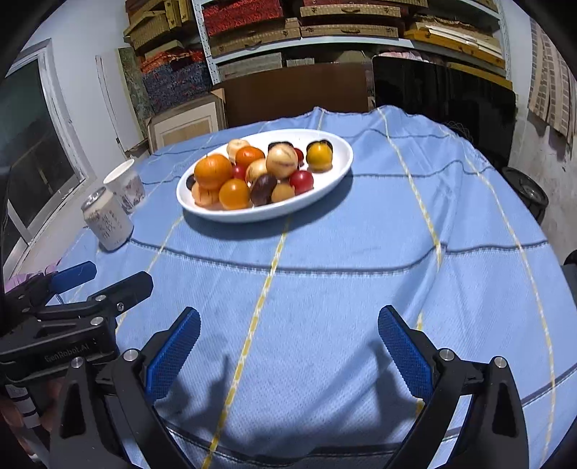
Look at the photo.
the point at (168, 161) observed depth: 493 mm
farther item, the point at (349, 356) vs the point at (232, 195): The point at (232, 195)
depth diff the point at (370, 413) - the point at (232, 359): -43 mm
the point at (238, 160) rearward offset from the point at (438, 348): 179 mm
